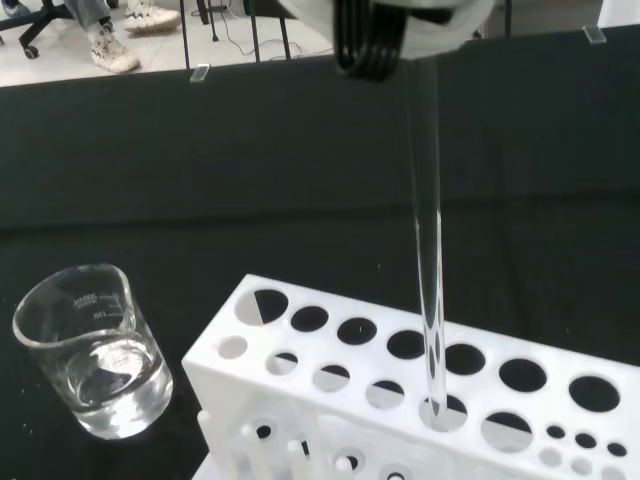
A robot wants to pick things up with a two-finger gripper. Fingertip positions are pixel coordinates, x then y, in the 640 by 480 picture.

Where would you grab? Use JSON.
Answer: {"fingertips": [[17, 375], [156, 299]]}

